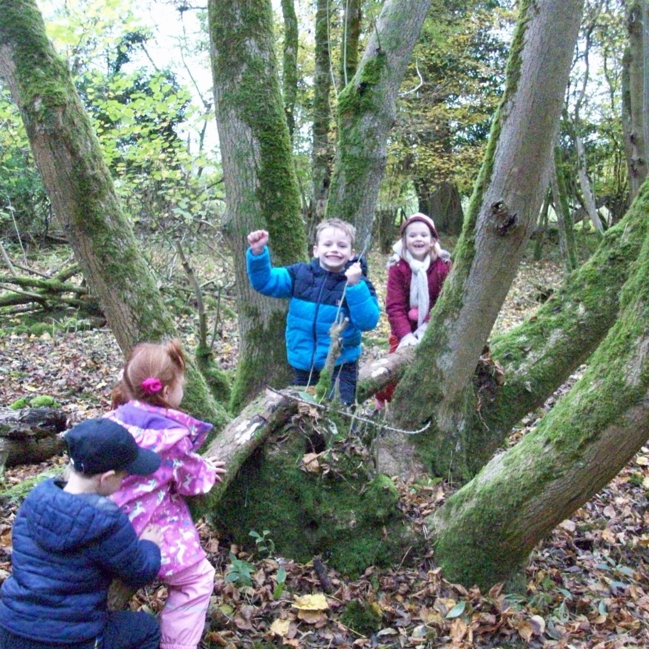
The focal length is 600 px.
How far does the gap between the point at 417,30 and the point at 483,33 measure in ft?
53.6

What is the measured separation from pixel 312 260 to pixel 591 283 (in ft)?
7.09

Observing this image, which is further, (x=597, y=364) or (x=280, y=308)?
(x=280, y=308)

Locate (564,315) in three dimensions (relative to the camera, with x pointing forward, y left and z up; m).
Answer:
(4.75, -1.90, 0.07)

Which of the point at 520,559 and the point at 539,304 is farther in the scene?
the point at 539,304

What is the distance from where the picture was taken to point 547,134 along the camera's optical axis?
12.3ft

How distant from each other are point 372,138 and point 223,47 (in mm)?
1377

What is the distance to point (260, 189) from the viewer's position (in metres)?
4.81

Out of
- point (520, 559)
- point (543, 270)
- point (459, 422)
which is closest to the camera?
point (520, 559)

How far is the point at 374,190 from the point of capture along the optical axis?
16.9 ft

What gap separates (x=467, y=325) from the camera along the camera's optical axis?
13.9ft

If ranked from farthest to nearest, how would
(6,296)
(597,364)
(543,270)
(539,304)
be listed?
(543,270) → (539,304) → (6,296) → (597,364)

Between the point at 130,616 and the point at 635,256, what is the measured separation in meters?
4.08

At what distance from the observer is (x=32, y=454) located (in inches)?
219

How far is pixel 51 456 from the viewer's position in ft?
18.8

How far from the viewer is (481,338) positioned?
4281 millimetres

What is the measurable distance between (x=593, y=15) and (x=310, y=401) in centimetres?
1068

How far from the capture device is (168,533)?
2.65 meters

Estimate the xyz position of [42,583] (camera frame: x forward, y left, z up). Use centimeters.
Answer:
(219, 103, -95)

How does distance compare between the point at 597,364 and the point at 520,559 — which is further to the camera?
the point at 520,559

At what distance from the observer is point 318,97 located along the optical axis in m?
11.3

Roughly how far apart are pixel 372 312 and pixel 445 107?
1599cm

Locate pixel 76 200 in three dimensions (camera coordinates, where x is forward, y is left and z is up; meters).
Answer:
(3.47, 1.44, 0.72)
